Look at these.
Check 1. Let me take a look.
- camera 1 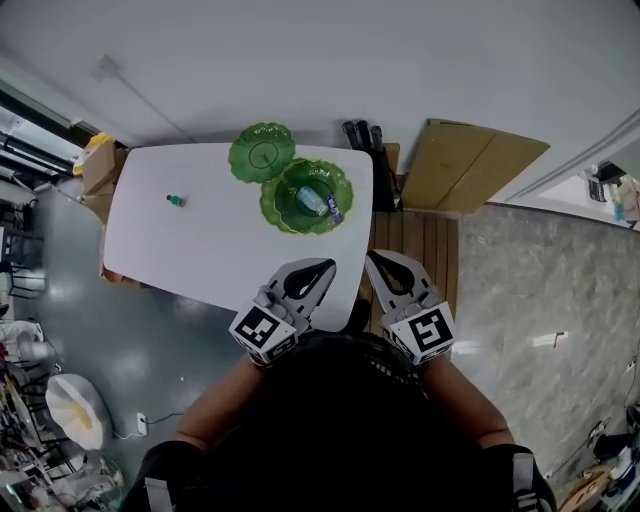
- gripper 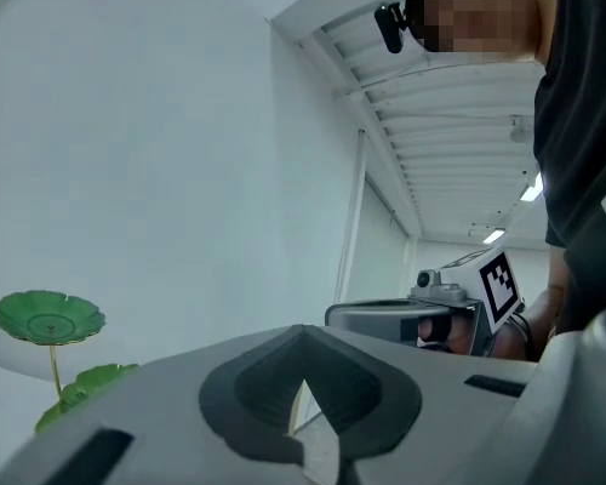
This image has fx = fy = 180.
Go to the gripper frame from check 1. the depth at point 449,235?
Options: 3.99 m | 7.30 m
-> 3.99 m
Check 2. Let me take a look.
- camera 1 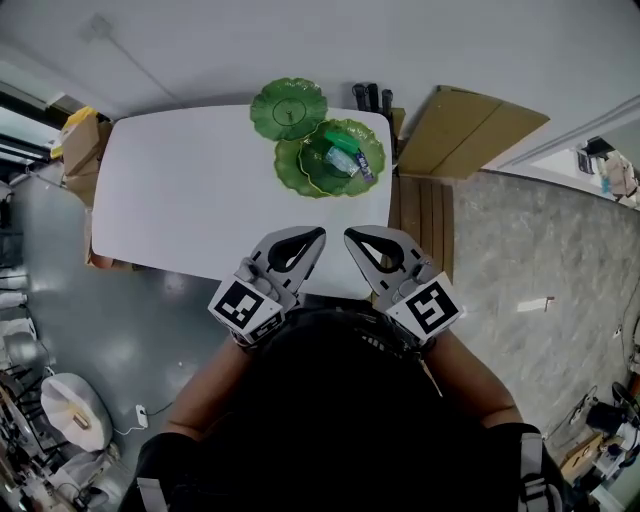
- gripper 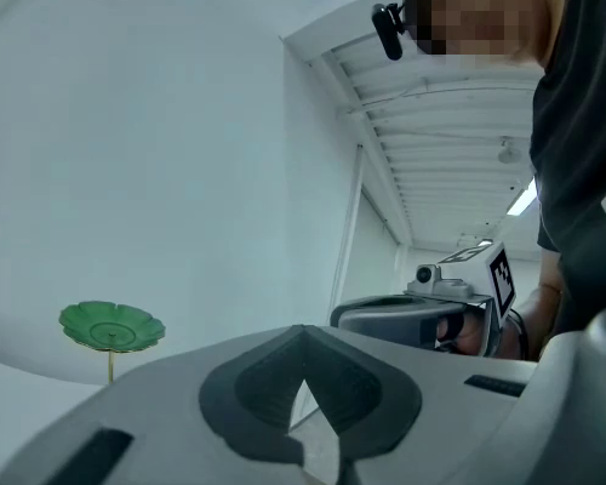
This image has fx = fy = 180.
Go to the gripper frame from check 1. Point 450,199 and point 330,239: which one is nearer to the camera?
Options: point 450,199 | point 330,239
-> point 330,239
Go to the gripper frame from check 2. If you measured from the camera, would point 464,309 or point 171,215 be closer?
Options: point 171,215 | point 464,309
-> point 464,309
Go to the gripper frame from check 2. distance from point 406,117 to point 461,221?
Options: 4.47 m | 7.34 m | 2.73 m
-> 2.73 m
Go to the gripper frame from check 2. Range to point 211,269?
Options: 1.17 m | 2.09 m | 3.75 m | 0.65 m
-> 0.65 m
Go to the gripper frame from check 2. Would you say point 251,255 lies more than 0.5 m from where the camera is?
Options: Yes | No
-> Yes
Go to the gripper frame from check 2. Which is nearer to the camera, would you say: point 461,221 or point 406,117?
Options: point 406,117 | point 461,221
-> point 406,117
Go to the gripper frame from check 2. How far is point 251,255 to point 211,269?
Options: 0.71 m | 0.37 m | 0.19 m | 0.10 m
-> 0.19 m
